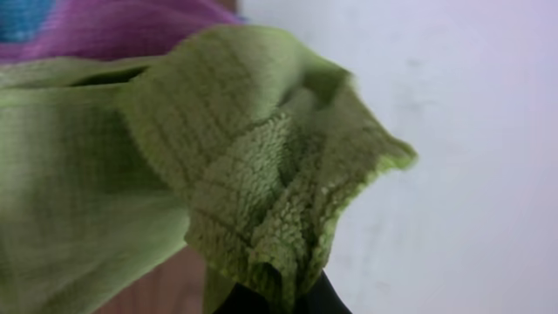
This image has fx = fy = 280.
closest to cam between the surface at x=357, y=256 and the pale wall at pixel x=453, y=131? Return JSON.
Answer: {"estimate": "pale wall at pixel x=453, y=131"}
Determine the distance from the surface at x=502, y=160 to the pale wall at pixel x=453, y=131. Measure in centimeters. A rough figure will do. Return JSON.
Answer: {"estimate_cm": 6}
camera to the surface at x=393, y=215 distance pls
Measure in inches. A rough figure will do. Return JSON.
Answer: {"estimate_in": 11}
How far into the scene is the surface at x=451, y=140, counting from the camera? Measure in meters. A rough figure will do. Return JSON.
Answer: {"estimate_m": 0.25}
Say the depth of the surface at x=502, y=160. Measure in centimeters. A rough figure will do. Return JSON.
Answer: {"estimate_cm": 26}
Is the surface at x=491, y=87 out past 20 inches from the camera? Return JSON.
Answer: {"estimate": false}
